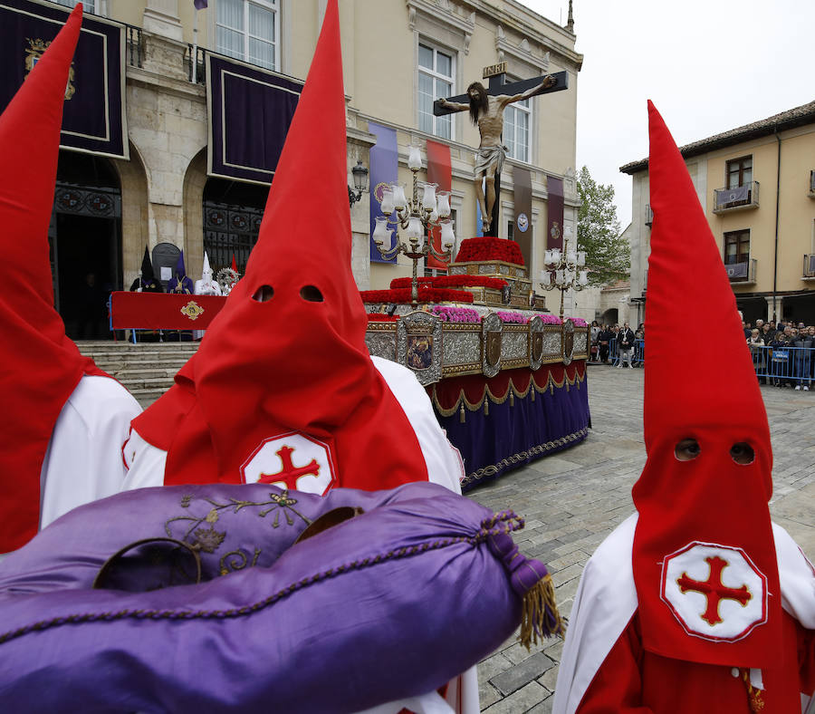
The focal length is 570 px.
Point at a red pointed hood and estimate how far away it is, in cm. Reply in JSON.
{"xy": [719, 419], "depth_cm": 97.8}
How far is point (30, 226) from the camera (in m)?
1.188
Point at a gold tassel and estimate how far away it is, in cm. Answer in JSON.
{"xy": [539, 612], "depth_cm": 75.1}
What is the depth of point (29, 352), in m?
1.185
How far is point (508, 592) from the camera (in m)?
0.743
